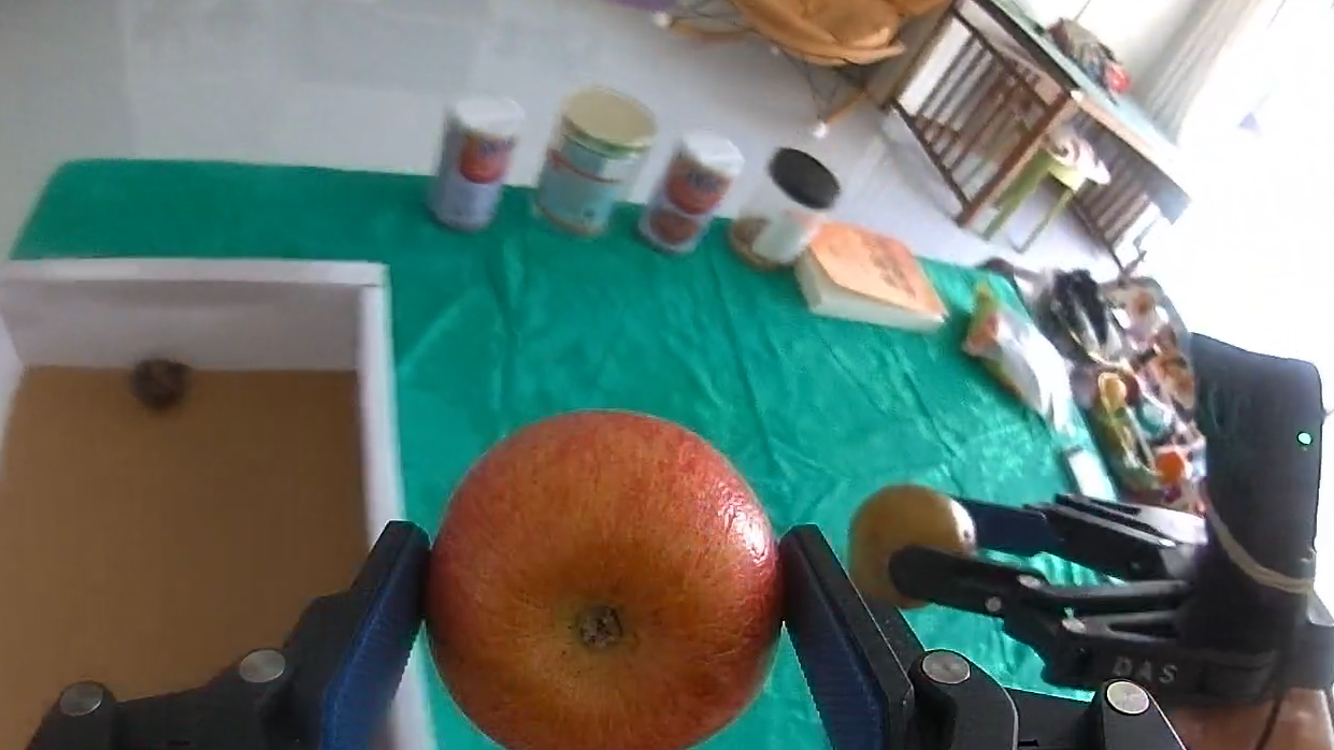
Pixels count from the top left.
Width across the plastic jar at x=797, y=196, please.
~7.8 cm
